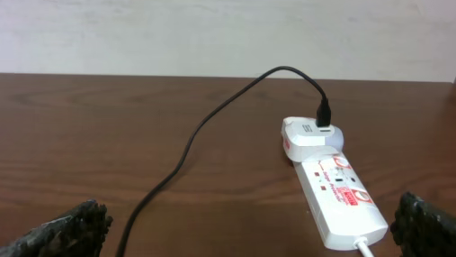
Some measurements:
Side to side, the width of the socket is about 6.6 cm.
